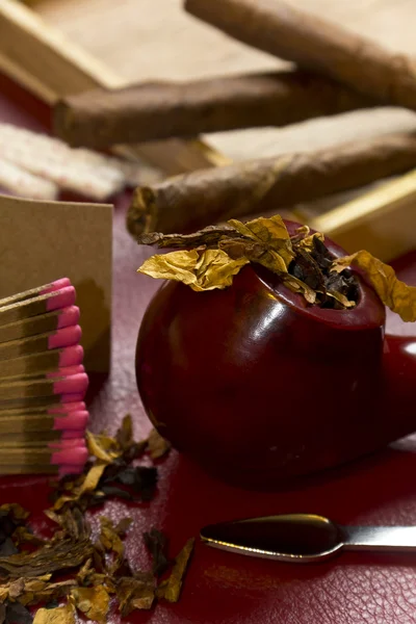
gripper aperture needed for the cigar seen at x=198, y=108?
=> Roughly 0.6in
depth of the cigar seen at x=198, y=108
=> Roughly 14.7in
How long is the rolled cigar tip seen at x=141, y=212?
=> Roughly 0.6in
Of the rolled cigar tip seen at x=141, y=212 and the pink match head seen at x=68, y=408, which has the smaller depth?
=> The pink match head
